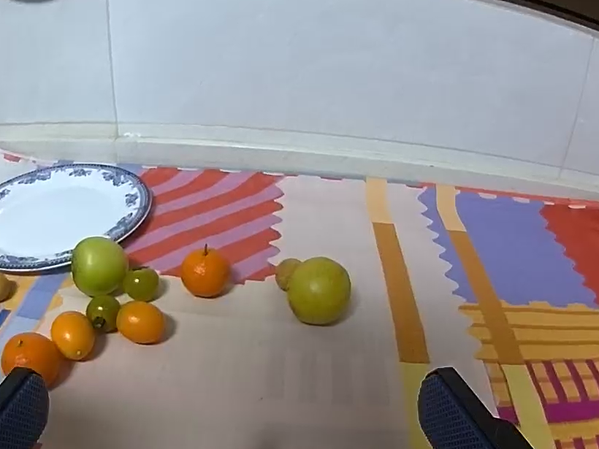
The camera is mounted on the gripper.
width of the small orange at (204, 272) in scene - 4.0 centimetres.
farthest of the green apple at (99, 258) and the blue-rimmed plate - The blue-rimmed plate.
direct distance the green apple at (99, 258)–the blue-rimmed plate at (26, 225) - 16.0 centimetres.
